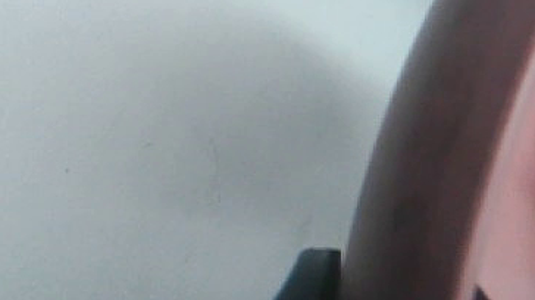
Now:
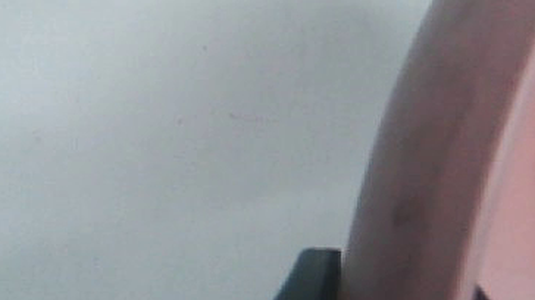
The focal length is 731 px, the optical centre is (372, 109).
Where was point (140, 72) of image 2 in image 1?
out of view
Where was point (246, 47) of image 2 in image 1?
out of view
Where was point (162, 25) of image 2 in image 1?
out of view
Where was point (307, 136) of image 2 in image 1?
out of view
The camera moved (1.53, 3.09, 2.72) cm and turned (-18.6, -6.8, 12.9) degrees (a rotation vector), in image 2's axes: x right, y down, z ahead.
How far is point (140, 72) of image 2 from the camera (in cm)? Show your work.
In image 1: out of view, so can't triangulate
Depth by eye: about 25.7 cm
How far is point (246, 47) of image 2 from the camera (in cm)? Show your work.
In image 1: out of view, so can't triangulate
Depth by eye: about 28.6 cm
